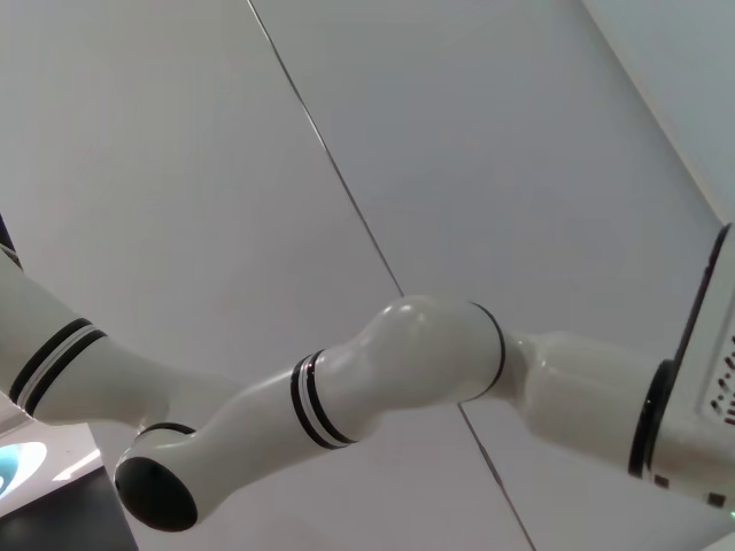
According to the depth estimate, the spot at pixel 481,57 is 35 inches from the camera.
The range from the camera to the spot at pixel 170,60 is 35 inches.
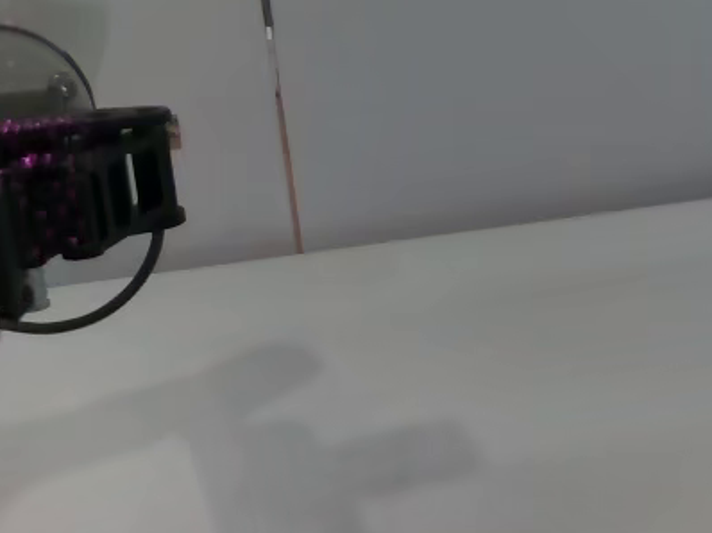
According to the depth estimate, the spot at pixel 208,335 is 28 inches from the camera.
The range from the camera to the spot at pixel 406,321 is 28 inches.
